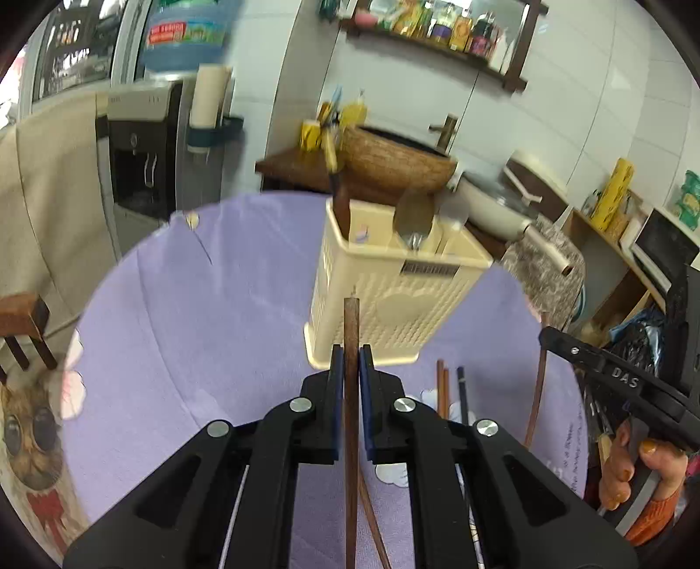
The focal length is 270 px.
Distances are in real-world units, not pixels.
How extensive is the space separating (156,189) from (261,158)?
345 millimetres

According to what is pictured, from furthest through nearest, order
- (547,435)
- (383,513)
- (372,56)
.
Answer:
(372,56), (547,435), (383,513)

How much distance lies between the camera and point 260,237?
40.5 centimetres

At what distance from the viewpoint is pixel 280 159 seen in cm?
76.4

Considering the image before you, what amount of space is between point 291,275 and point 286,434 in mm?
311

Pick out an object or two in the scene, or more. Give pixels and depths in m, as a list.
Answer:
- holder (394, 302): 0.217 m
- dark-handled utensil (340, 201): 0.195 m
- black chopstick (462, 394): 0.280 m
- spoon (414, 219): 0.234 m
- desk (184, 307): 0.271 m

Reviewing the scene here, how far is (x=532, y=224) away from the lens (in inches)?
24.53

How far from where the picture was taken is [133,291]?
0.258 m

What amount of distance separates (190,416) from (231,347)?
0.284ft

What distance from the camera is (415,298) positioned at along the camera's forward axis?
219 millimetres

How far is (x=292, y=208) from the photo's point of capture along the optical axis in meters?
0.488

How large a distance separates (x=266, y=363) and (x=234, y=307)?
84mm

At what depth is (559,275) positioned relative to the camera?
2.284ft

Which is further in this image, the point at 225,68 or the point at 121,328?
the point at 225,68

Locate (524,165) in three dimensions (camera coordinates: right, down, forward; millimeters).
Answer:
(623, -423, 747)

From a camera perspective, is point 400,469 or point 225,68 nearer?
point 400,469

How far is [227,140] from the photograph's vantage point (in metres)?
0.613

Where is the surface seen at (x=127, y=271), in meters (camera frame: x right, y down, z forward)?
(-0.305, -0.017, 0.276)
